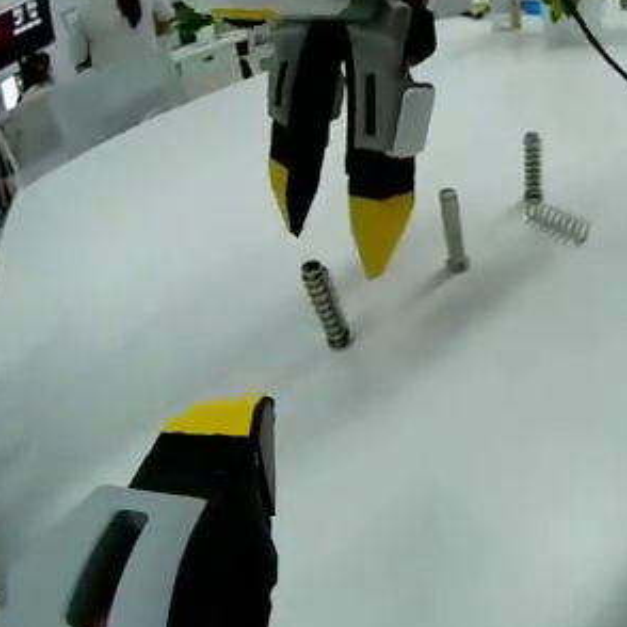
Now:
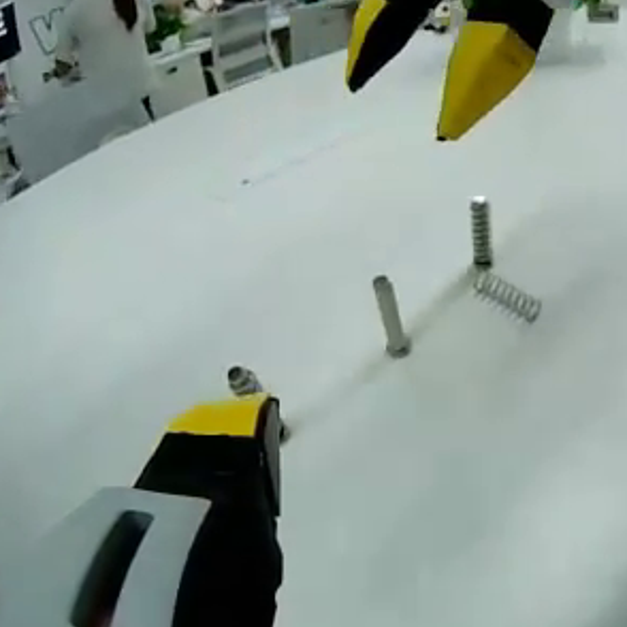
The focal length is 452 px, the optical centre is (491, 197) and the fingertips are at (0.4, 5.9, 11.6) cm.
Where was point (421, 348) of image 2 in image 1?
[477, 267]
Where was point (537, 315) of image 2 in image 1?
[587, 236]
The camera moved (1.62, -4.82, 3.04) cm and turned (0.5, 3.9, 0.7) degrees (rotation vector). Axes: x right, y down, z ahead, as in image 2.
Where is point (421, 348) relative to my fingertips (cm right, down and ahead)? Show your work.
Same point in image 1: (477, 267)
Lens distortion: too large to triangulate
Estimated depth ≈ 27.8 cm
Right of the camera ≈ -4.5 cm
Down from the camera ≈ 9.7 cm
From the fingertips = (right, down, depth) − fingertips = (-4.5, 9.7, 27.8) − (0.4, 5.9, 11.6) = (-4.9, 3.8, 16.2) cm
If I closed now, would that point be between the fingertips? no
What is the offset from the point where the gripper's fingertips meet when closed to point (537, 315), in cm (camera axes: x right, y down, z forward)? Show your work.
Same point in image 1: (587, 236)
Lens distortion: small
Without the rotation = (587, 236) rotated by (-0.5, -3.9, -0.7) degrees = (556, 239)
Disparity in y = 239 − 315 = -76 px
Pixels from centre = 239 − 197 = 42 px
Depth = (focal length × move down − pixels from centre × move ahead) / disparity = (452 × (-4.82) − 42 × 3.04) / (-76) = (-2178.64 − 127.68) / (-76) = -2306.32 / (-76) = 30.3 cm
Right of the camera ≈ 3.2 cm
Down from the camera ≈ 8.1 cm
From the fingertips = (right, down, depth) − fingertips = (3.2, 8.1, 30.3) − (0.4, 5.9, 11.6) = (2.8, 2.2, 18.7) cm
If I closed now, would that point be between the fingertips? no
